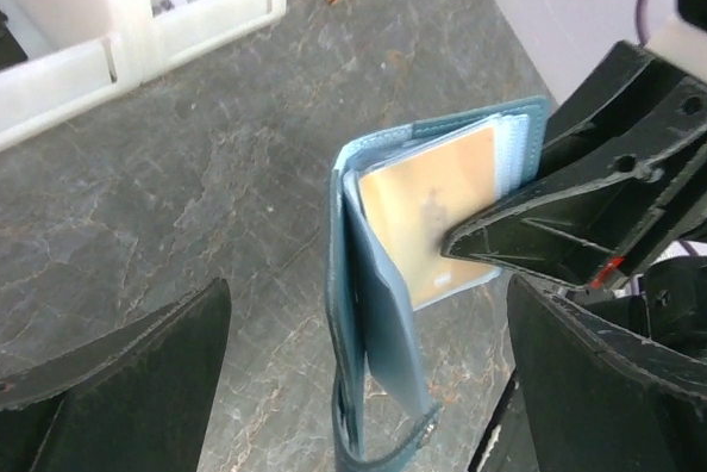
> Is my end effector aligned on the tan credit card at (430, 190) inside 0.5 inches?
no
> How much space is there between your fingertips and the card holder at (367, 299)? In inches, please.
roughly 0.2 inches
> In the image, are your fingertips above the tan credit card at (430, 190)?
no
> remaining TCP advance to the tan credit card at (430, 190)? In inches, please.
roughly 2.0 inches
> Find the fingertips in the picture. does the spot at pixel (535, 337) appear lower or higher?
lower
